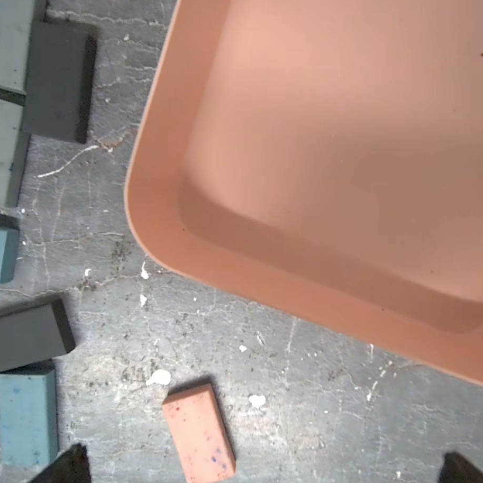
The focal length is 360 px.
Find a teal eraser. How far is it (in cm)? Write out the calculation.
Position in the image: (27, 387)
Edges: (25, 367), (30, 466)
Size in the image = √((30 - 25)² + (466 - 367)²) = 99 px
True size ≈ 4.7 cm
Depth = focal length × true size / size in the image = 360 × 4.7 / 99 = 17.1 cm
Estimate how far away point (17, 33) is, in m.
0.156
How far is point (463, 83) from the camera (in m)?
0.167
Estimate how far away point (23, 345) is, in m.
0.171
